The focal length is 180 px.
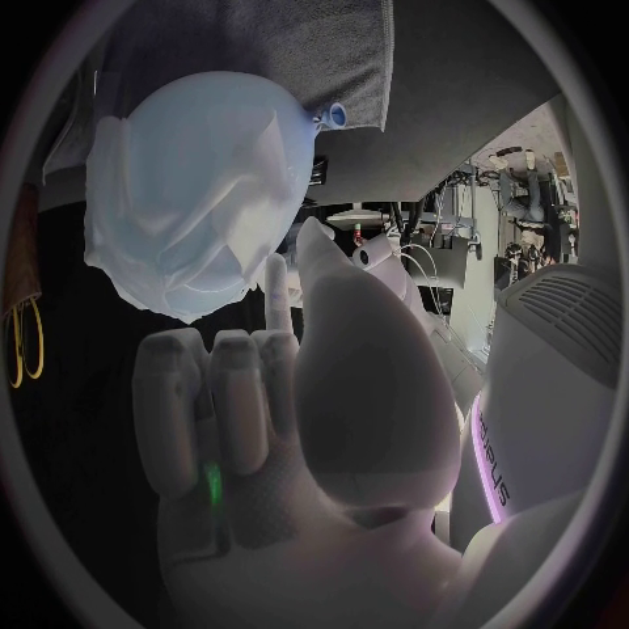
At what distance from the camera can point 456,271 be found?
930 mm

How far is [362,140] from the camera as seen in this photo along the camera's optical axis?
0.691 feet

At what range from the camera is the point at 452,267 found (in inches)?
37.03

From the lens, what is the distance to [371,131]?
0.185 m

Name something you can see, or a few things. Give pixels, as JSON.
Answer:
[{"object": "knot", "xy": [334, 117]}]

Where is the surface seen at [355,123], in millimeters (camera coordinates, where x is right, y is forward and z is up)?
(58, 167, 192)

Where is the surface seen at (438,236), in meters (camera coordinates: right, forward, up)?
(0.876, 0.966, 0.423)

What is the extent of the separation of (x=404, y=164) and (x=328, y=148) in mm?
155

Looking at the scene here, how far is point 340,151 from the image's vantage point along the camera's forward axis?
0.247 meters

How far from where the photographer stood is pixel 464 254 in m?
0.879

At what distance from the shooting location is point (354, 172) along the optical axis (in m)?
0.330

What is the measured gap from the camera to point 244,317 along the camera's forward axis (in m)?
1.114
